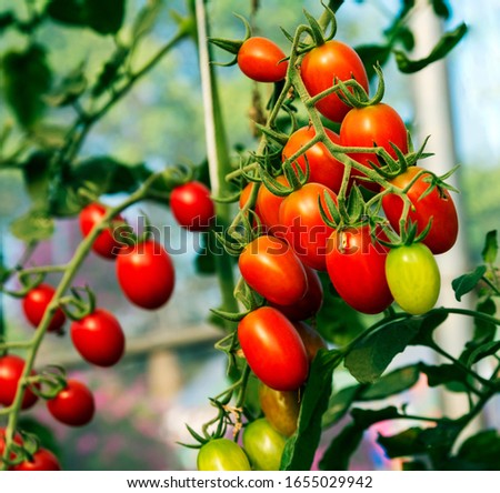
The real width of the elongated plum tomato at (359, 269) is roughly 0.025 metres.
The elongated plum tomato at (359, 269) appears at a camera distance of 0.520 metres.
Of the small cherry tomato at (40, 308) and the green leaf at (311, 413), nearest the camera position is the green leaf.
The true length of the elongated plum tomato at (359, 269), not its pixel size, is 0.037 metres.
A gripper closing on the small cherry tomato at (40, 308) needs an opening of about 0.023 metres.
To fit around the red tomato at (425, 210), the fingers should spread 0.027 metres.
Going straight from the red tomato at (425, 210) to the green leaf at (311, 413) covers 0.114 metres.
